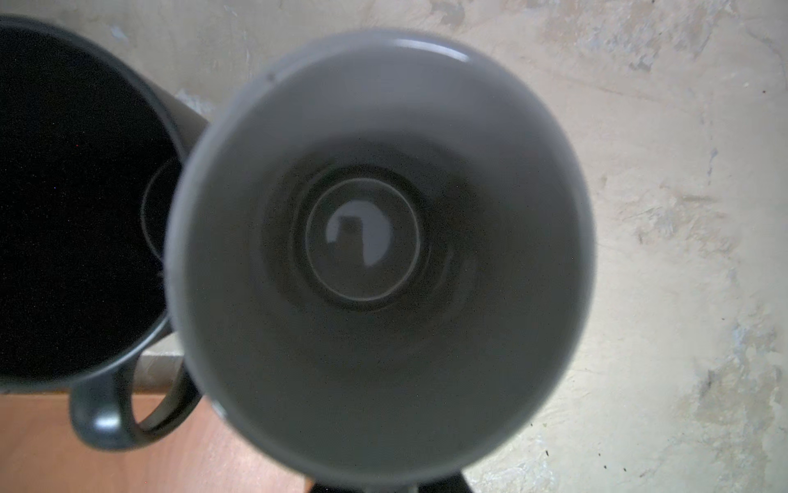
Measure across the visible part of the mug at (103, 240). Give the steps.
True span ≈ 11.0 cm
Endpoints: (103, 49), (103, 448)
Span in pixels = 448 - 49 = 399 px
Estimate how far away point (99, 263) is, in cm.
11.8
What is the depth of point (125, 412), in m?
0.09
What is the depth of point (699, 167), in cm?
19.9
